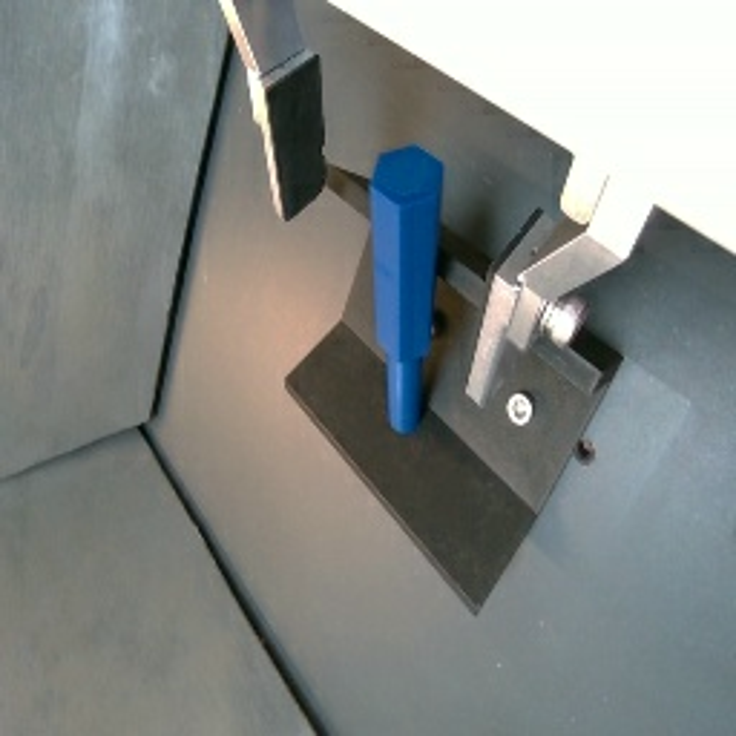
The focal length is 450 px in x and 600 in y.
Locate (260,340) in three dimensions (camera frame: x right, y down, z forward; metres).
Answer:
(-0.065, -0.013, 0.291)

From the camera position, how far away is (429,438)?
0.204 m

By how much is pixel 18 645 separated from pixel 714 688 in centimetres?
41.0

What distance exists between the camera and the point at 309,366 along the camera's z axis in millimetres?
228

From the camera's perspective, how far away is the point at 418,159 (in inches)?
5.24

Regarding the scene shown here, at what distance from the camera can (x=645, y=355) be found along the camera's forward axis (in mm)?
164

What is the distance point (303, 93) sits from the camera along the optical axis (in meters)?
0.144

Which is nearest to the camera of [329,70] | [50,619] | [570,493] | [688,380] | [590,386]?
[590,386]

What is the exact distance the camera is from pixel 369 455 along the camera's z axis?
0.203 metres

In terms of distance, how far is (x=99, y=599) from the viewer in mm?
325

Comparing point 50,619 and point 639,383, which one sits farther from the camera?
point 50,619

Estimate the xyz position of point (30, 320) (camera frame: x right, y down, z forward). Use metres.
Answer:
(-0.248, -0.026, 0.334)

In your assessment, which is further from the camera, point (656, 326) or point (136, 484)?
point (136, 484)

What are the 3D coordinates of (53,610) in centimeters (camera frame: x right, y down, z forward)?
(-22.6, 13.5, 32.7)

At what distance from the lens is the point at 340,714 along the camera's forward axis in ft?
0.883

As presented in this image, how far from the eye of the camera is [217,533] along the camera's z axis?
0.334 metres

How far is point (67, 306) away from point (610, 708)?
38.0 centimetres

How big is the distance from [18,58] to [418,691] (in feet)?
1.213

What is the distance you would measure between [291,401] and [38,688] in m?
0.235

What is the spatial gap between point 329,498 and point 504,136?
0.170m

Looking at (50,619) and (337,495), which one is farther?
(50,619)

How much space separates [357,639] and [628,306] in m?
0.191

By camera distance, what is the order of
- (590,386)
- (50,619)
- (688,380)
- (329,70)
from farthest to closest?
(50,619), (329,70), (688,380), (590,386)
